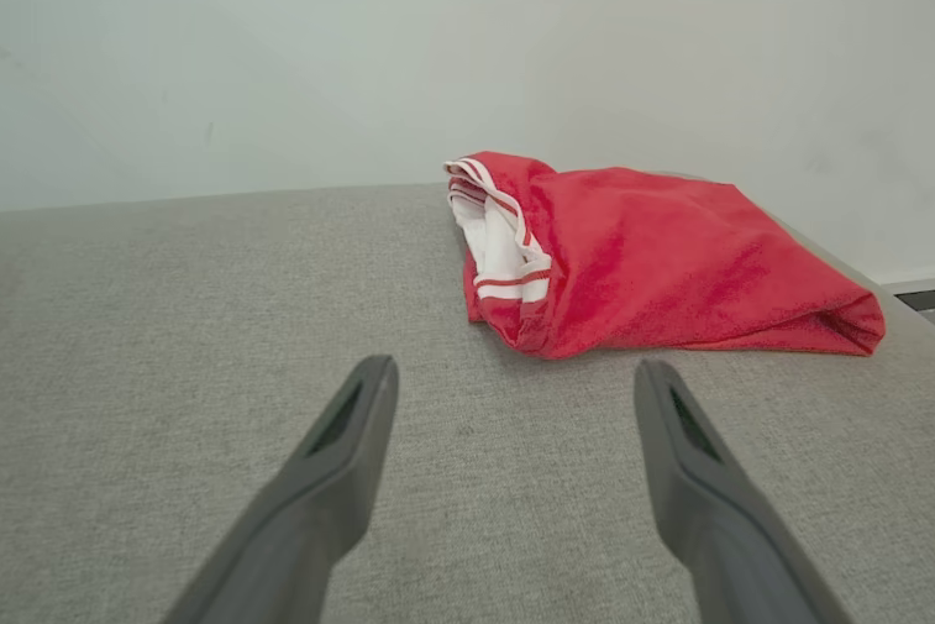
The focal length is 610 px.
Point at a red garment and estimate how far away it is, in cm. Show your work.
Location: (620, 257)
Edges: (467, 248), (875, 298)
Size in the image = sqrt((875 - 467)^2 + (298 - 248)^2) = 411 px
Real size ≈ 19.8 cm
Depth = focal length * real size / size in the image = 610 * 19.8 / 411 = 29.4 cm
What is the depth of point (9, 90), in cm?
55.0
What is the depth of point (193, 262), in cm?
32.6
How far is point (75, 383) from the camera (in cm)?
24.0
